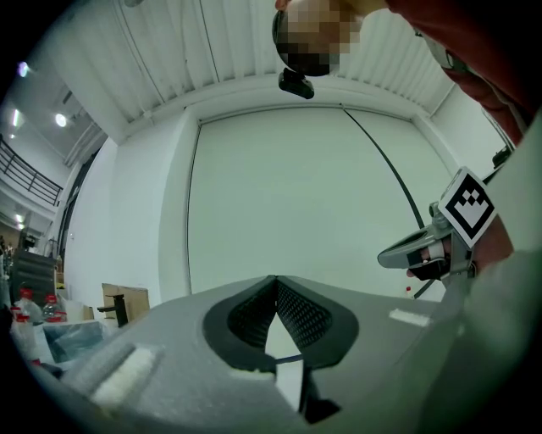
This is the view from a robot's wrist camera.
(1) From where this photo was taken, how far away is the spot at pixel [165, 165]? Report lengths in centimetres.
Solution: 67.5 centimeters.
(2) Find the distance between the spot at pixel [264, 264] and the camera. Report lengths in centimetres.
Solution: 64.6 centimeters.
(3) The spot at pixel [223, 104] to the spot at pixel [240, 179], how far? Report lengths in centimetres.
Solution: 101.6 centimeters.
